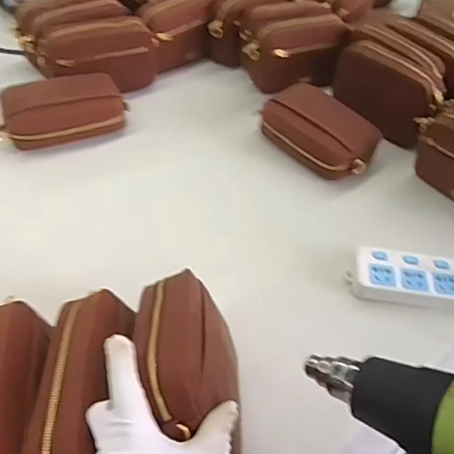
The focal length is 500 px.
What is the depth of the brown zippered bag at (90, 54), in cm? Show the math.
Opposite edges: (39, 67), (155, 51)
Actual size: about 21.0 cm
Apparent size = sqrt((155 - 39)^2 + (67 - 51)^2) = 117 px
Distance = focal length * actual size / apparent size = 500 * 21.0 / 117 = 89.7 cm
